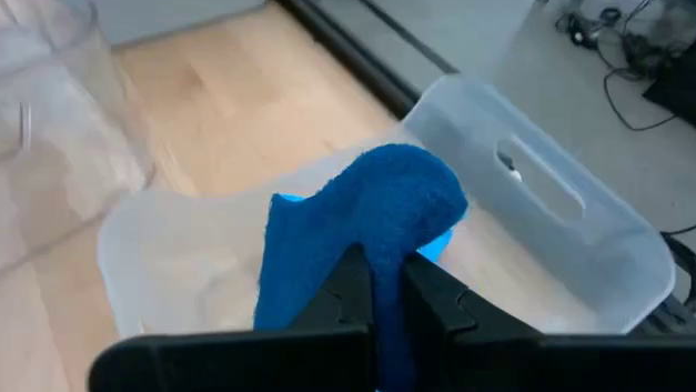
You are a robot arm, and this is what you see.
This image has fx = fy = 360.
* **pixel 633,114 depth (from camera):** 165.7 cm
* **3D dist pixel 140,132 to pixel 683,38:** 276.3 cm
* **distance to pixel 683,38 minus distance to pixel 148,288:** 175.6 cm
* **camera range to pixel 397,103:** 28.9 cm
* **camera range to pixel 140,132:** 26.6 cm
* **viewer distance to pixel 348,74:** 32.3 cm
